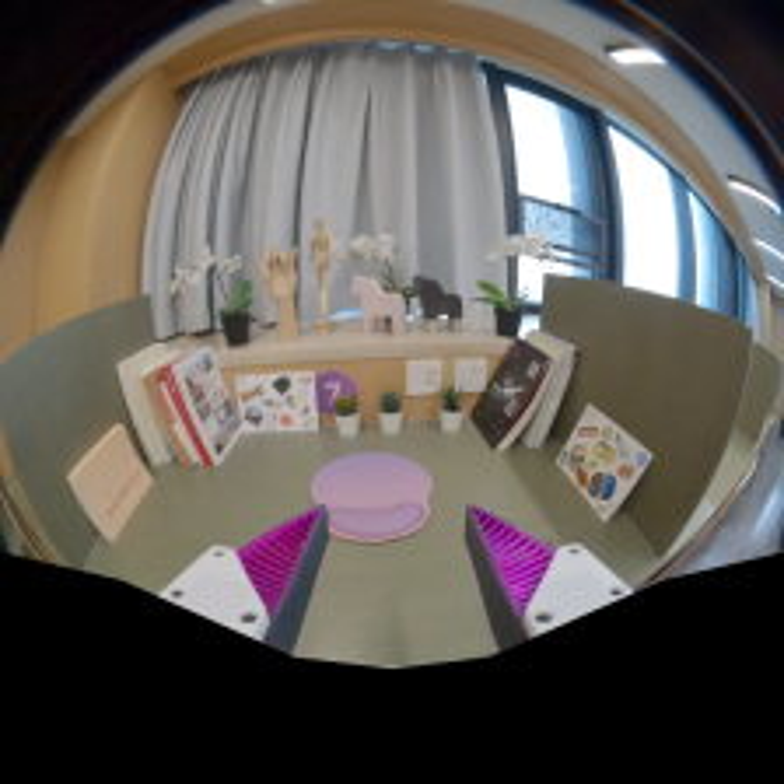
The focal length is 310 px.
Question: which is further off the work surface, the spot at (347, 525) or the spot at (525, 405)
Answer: The spot at (525, 405)

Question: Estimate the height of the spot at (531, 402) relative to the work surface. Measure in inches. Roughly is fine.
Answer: Approx. 5 inches

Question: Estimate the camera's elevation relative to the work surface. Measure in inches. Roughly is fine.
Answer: Approx. 15 inches

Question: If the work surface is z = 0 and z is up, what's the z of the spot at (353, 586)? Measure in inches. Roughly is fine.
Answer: Approx. 0 inches

